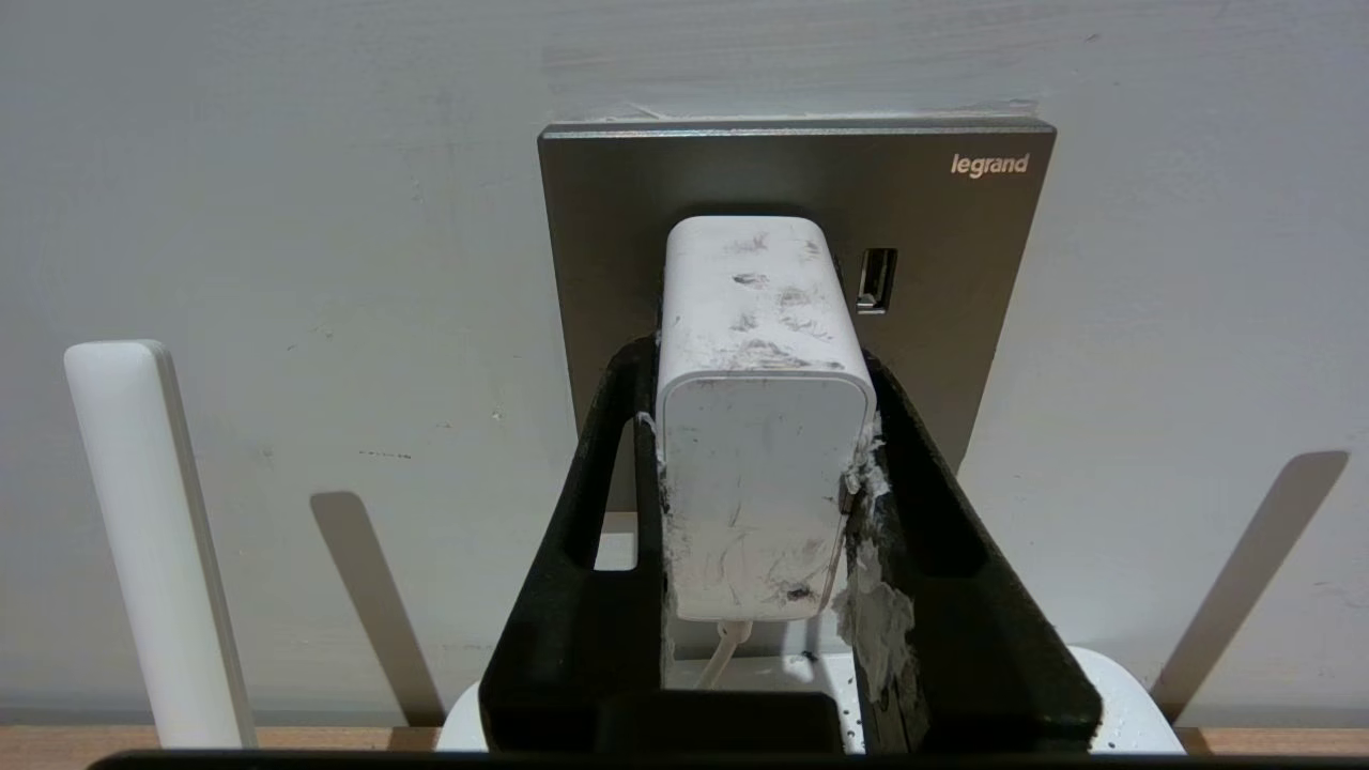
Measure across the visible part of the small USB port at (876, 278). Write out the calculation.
Real span ≈ 1.3 cm
Opposite edges: (871, 313), (881, 248)
Apparent span = √((881 - 871)² + (313 - 248)²) = 66 px
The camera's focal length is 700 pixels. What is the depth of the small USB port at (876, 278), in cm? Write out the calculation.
Depth = focal length · real span / apparent span = 700 · 1.3 / 66 = 13.8 cm
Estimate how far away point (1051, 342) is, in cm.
15.1
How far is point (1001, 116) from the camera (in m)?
0.125
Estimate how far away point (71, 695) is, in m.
0.211
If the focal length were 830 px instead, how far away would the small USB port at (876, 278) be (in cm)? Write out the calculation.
Depth = focal length · real span / apparent span = 830 · 1.3 / 66 = 16.3 cm
